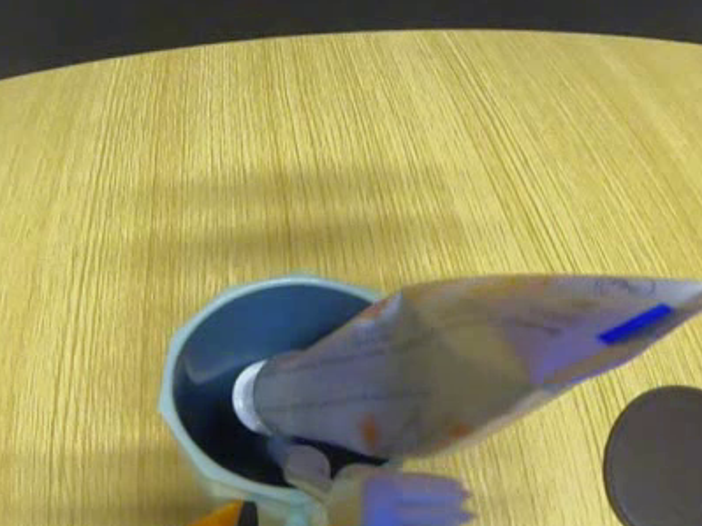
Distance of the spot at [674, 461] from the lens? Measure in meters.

~0.259 m

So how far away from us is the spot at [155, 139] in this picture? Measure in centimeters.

~37.4 cm

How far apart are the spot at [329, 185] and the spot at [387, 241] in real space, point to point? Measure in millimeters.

~59 mm

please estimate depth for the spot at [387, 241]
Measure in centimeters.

~33.5 cm

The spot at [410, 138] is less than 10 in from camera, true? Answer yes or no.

no

